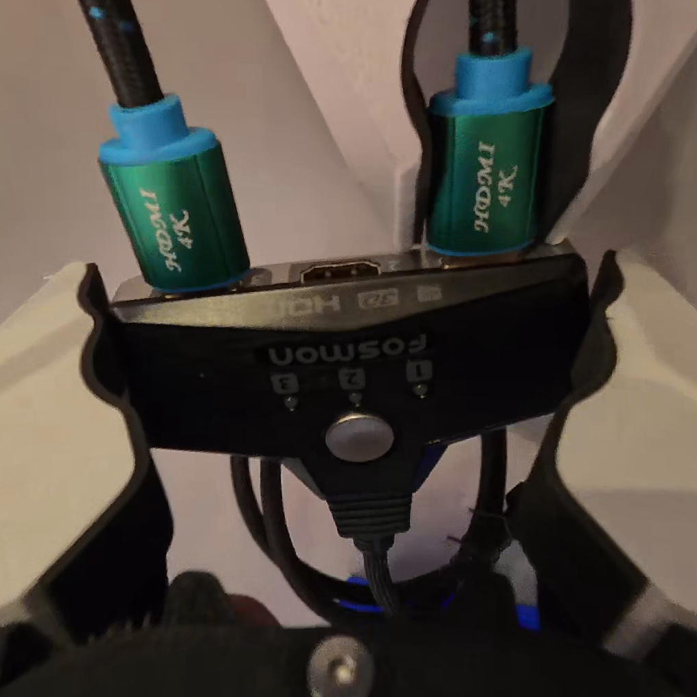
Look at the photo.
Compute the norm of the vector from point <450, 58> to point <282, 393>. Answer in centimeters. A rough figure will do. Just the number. 16
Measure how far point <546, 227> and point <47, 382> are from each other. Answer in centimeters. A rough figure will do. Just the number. 9
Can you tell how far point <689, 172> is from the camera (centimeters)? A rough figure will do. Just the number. 21
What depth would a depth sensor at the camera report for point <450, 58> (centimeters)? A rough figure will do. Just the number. 20
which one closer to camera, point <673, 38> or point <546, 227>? point <673, 38>
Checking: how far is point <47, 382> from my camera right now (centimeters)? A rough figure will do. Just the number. 9
